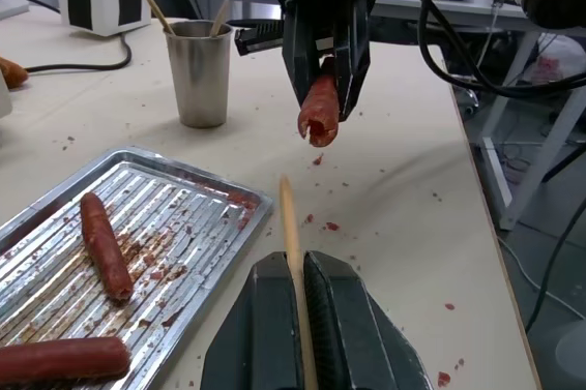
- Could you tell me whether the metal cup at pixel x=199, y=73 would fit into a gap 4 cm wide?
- No.
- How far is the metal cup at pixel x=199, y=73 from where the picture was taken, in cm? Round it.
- Maybe 37 cm.
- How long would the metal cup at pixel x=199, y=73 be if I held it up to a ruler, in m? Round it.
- It's about 0.10 m long.
